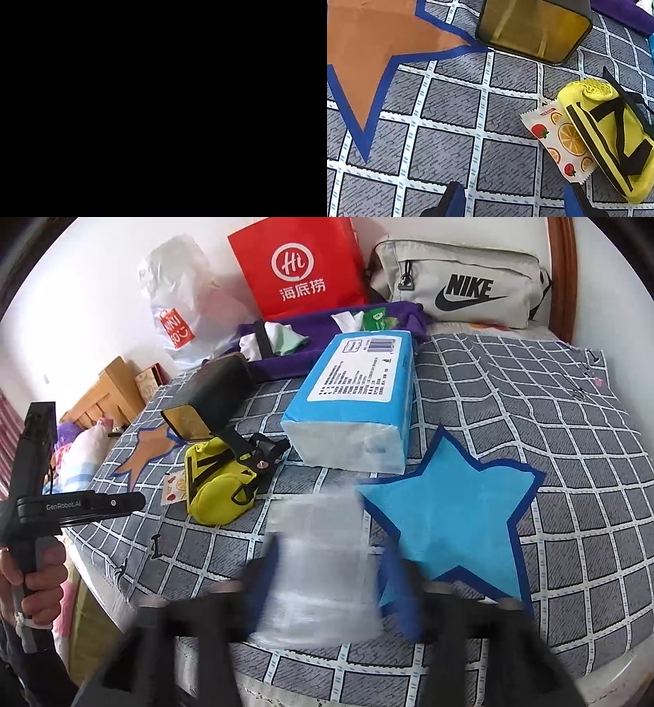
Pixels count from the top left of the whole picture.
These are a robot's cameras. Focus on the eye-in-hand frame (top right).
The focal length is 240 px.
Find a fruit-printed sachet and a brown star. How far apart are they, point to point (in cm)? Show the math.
Fruit-printed sachet: at (557, 137), depth ≈ 16.3 cm
Brown star: at (362, 39), depth ≈ 15.3 cm
Offset across the image ≈ 16.9 cm
Depth offset = 16.3 - 15.3 = 1.0 cm
Straight-line distance = √(offset across the image² + depth offset²) = √(16.9² + 1.0²) = 16.9 cm
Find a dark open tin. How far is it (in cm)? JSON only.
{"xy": [538, 12], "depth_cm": 15.4}
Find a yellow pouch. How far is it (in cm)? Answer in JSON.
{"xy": [616, 137], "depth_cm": 17.2}
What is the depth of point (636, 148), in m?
0.18
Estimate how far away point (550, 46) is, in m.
0.18
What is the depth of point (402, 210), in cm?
12.4
